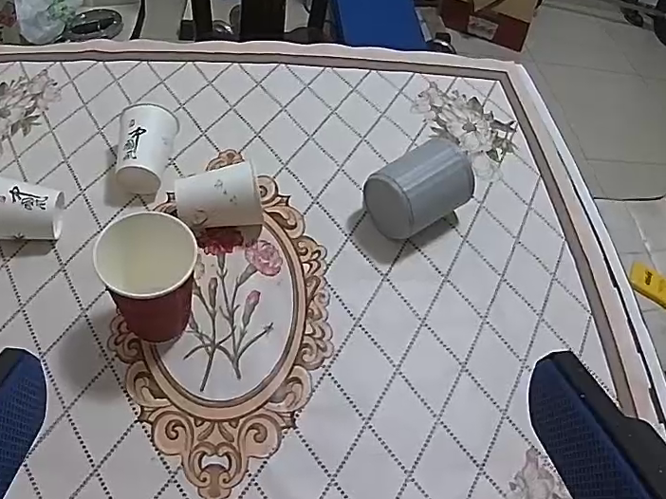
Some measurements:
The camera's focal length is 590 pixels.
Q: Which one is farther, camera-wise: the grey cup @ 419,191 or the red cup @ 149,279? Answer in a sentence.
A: That's the grey cup.
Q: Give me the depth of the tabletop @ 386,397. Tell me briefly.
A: Approximately 50.2 cm.
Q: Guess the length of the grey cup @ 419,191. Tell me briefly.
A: 13.0 cm or so.
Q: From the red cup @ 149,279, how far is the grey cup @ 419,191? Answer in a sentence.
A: I get 28.3 cm.
